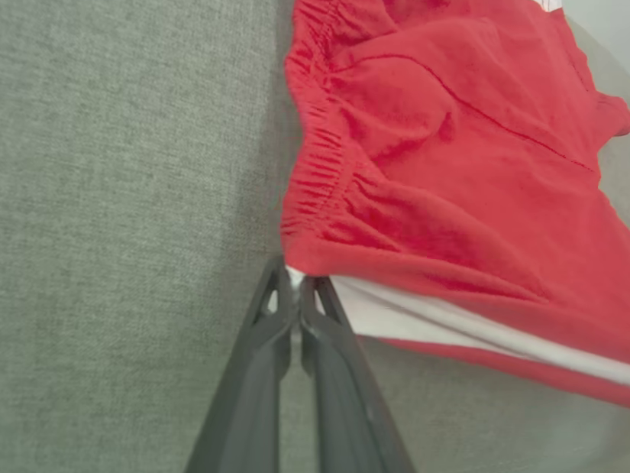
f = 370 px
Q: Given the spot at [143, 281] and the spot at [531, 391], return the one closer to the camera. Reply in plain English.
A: I'd say the spot at [143, 281].
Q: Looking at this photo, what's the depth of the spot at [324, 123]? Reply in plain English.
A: That's 15 cm.
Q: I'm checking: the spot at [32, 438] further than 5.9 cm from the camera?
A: Yes
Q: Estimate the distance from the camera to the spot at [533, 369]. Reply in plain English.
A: Maybe 16 cm.
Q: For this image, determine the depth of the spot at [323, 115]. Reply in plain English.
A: Maybe 15 cm.
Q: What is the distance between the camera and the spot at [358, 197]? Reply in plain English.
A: I'd say 14 cm.
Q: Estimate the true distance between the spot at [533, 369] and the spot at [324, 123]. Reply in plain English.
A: They're about 14 cm apart.
